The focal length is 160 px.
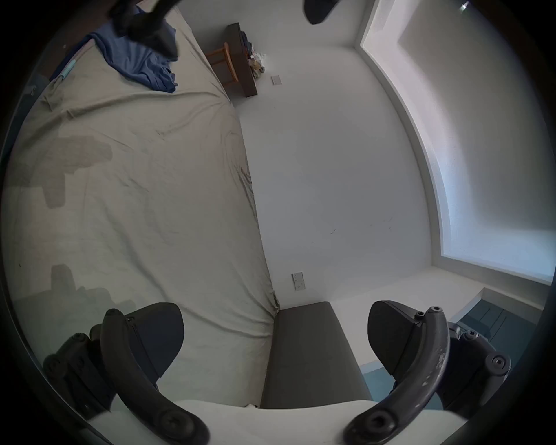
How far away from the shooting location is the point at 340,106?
140.6 centimetres

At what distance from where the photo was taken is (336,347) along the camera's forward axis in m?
0.76

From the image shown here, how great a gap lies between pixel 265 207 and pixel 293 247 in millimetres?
437

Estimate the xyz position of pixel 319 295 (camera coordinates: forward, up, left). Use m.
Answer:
(1.439, -0.684, -0.394)

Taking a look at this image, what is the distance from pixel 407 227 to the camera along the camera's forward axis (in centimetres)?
137.3

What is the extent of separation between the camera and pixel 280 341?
0.95 meters

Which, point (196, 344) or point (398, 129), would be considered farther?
point (398, 129)

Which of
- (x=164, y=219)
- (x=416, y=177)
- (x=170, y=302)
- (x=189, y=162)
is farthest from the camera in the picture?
(x=416, y=177)

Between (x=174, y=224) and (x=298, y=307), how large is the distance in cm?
137.5

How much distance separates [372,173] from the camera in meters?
1.41

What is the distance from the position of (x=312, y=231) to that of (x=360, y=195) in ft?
1.91

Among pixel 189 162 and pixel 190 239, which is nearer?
pixel 190 239

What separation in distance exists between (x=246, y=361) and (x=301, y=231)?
1.11 metres

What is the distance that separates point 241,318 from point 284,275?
85.1 centimetres

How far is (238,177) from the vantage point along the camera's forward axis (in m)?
1.11

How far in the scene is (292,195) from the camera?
1459mm

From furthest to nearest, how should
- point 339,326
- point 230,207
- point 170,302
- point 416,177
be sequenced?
1. point 416,177
2. point 339,326
3. point 230,207
4. point 170,302

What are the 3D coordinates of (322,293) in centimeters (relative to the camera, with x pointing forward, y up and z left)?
(143.7, -67.3, -42.4)

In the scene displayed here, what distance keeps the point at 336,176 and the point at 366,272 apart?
3.191 feet

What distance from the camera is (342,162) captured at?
4.676ft

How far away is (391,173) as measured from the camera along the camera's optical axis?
54.66 inches

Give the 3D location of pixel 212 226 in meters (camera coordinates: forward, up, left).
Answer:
(0.608, -0.012, 0.256)

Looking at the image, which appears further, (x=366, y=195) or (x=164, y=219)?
(x=366, y=195)
